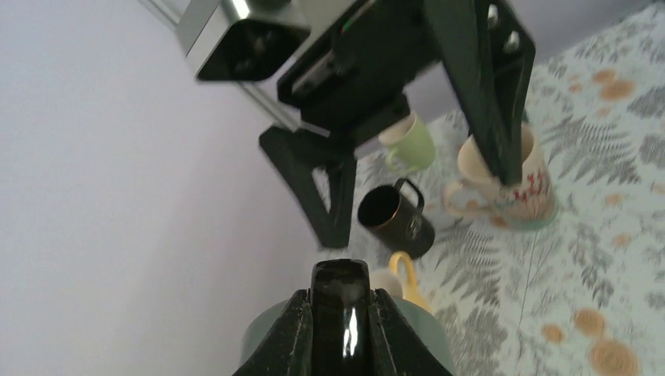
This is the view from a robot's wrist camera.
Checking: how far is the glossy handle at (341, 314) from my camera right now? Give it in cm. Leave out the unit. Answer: 7.5
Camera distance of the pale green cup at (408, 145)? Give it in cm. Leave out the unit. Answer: 62.1
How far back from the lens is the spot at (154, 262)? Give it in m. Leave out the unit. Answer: 0.456
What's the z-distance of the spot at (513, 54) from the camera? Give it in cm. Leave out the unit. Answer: 14.5
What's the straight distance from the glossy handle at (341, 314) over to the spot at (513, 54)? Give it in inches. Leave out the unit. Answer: 5.3
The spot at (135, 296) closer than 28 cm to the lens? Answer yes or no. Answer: No.
